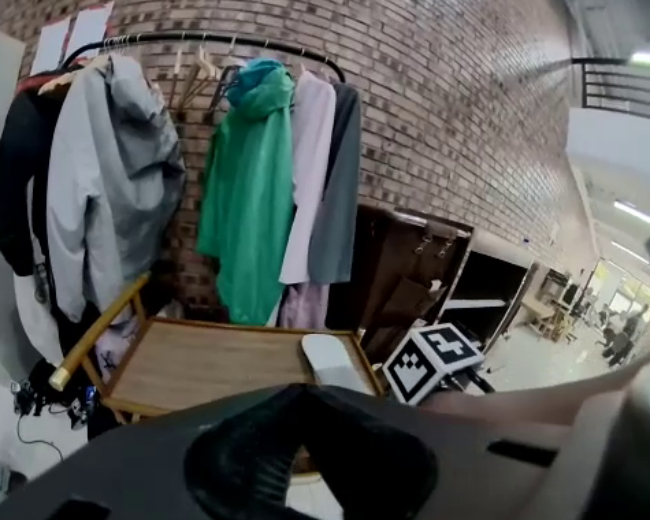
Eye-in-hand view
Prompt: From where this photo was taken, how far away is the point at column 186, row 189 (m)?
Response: 0.720 m

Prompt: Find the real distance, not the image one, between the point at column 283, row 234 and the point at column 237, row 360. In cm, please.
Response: 33.5 cm

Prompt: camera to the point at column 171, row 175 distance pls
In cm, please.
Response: 65.0 cm

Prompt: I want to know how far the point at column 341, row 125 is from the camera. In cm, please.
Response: 48.4 cm

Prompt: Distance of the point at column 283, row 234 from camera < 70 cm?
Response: yes

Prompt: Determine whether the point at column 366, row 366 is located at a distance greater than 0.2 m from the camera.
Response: yes

